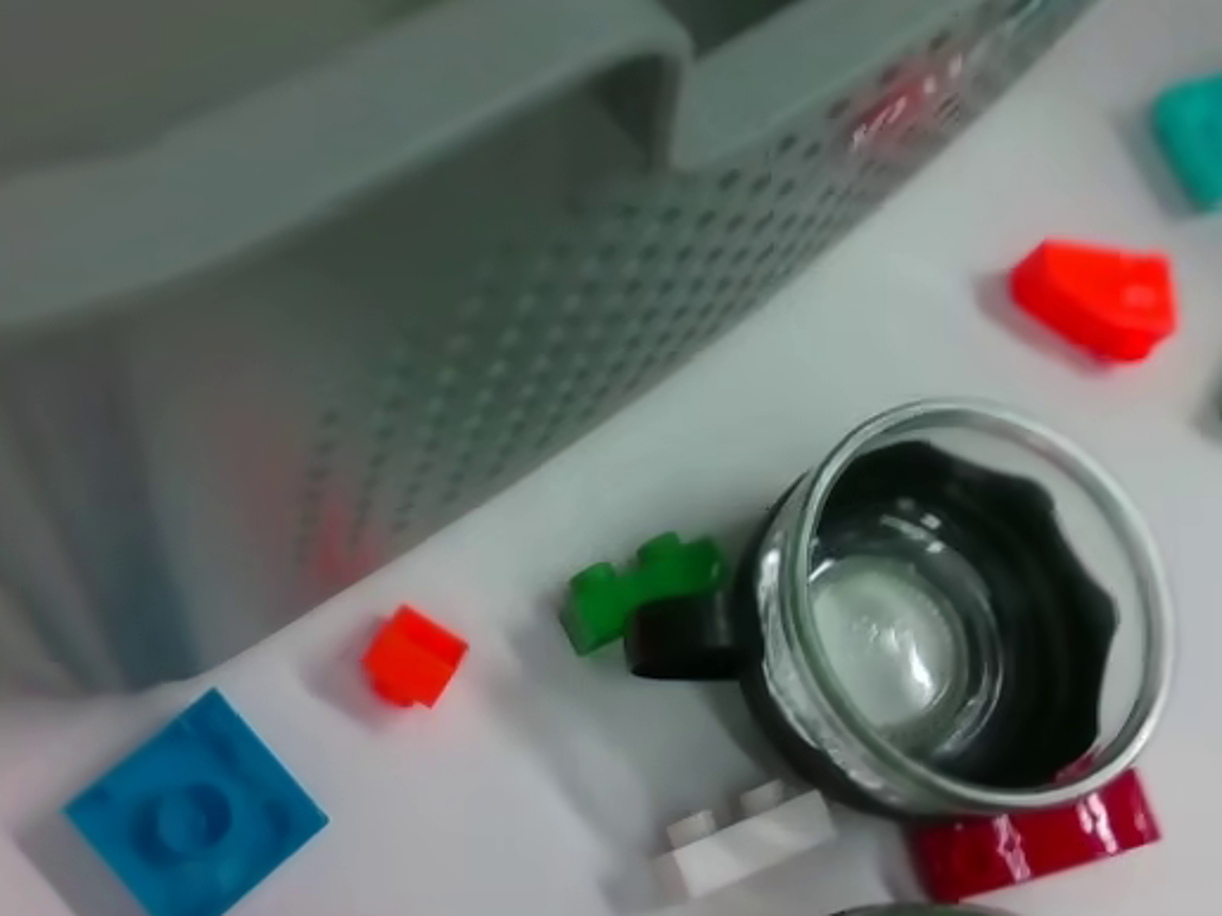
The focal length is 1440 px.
(1) Is the red block at pixel column 1109, row 300 too big across to fit between gripper fingers set to 0.05 m? Answer yes or no.
Solution: no
(2) Left or right: in which direction does the red block at pixel column 1109, row 300 need to move to be horizontally centred, with the camera kept still?
Solution: left
